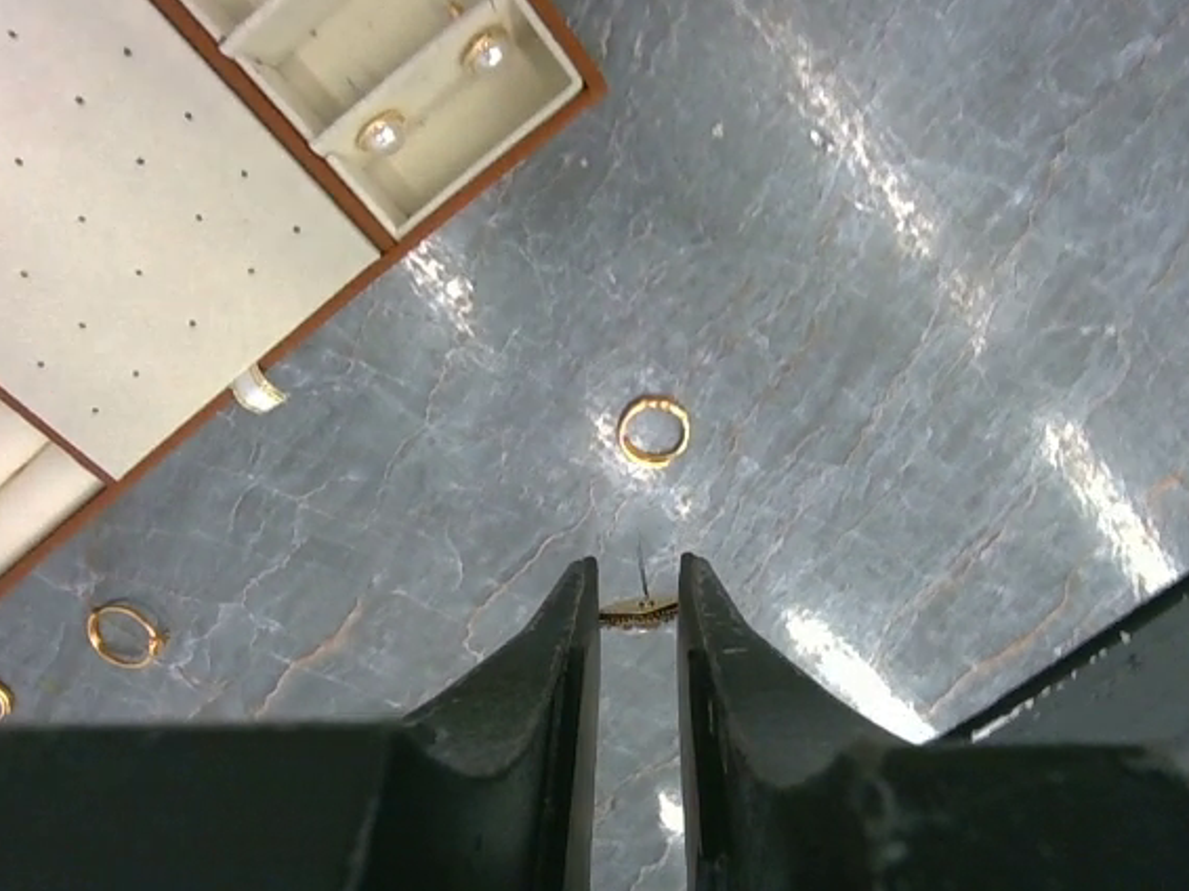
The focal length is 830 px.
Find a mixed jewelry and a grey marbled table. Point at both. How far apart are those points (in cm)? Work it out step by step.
Mixed jewelry: at (124, 633), depth ~ 24.4 cm
Grey marbled table: at (973, 274), depth ~ 22.6 cm
Difference across the image ~ 26.6 cm
Depth difference = 24.4 - 22.6 = 1.8 cm
Distance = sqrt(difference across the image**2 + depth difference**2) = sqrt(26.6**2 + 1.8**2) = 26.7 cm
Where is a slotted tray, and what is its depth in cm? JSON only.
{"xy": [133, 232], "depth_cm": 17.5}
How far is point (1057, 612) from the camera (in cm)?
28.3
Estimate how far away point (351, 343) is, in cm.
21.4
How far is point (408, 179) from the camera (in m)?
0.187
